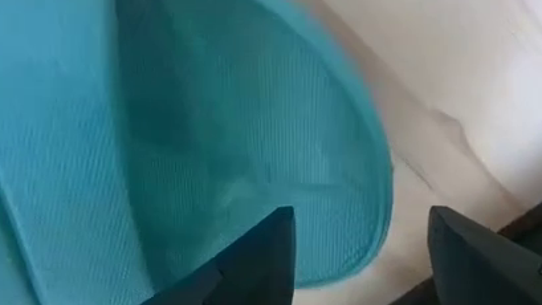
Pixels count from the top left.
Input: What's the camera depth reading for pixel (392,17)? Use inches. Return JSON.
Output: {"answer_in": 4.5}
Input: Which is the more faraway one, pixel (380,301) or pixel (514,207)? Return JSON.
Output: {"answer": "pixel (380,301)"}
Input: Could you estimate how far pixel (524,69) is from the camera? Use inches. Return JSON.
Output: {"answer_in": 4.6}
